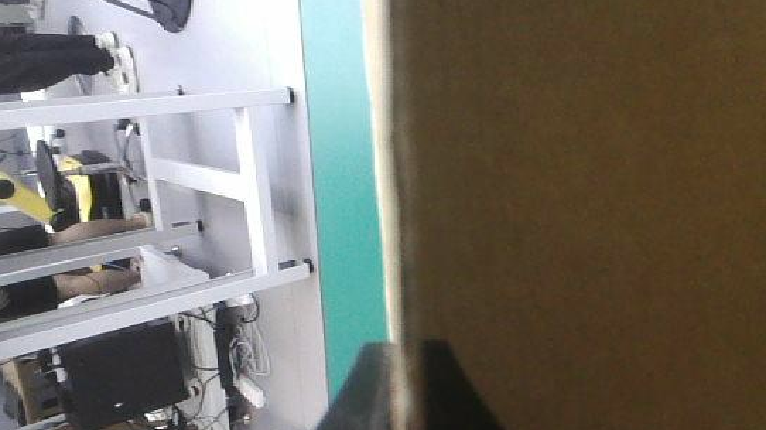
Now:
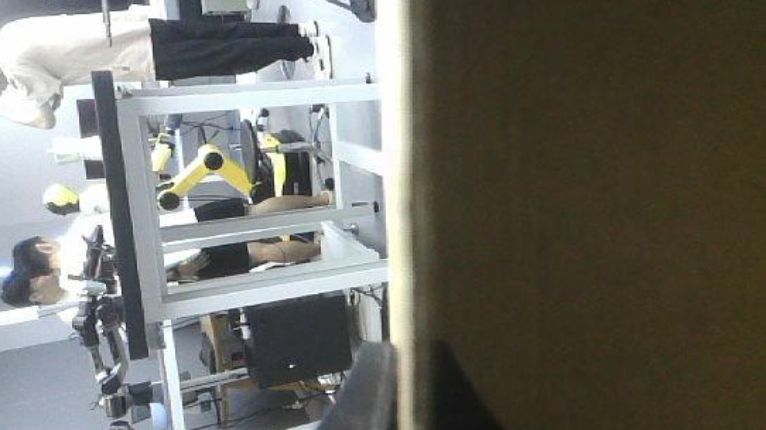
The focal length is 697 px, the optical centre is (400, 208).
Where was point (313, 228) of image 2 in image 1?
[129, 254]
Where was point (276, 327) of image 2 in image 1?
[97, 364]
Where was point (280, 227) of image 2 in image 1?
[90, 255]
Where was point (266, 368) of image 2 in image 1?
[88, 411]
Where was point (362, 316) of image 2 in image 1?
[194, 341]
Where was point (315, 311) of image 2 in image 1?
[141, 342]
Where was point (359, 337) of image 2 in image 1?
[193, 365]
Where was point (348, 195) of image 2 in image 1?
[168, 216]
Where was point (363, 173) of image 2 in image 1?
[184, 191]
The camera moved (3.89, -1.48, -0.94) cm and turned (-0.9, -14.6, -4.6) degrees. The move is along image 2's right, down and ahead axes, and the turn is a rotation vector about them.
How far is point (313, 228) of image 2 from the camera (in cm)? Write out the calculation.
In image 1: (129, 254)
Lens distortion: small
Without the rotation = (129, 254) rotated by (0.9, 14.6, 4.6) degrees = (317, 227)
Shift in x = 317 − 313 = 4 px, too small to triangulate
Depth by eye ≈ 359.4 cm
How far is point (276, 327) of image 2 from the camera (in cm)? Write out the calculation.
In image 1: (97, 364)
Lens distortion: small
Without the rotation = (97, 364) rotated by (0.9, 14.6, 4.6) degrees = (281, 325)
Shift in x = 281 − 276 = 5 px, too small to triangulate
Depth by eye ≈ 337.1 cm
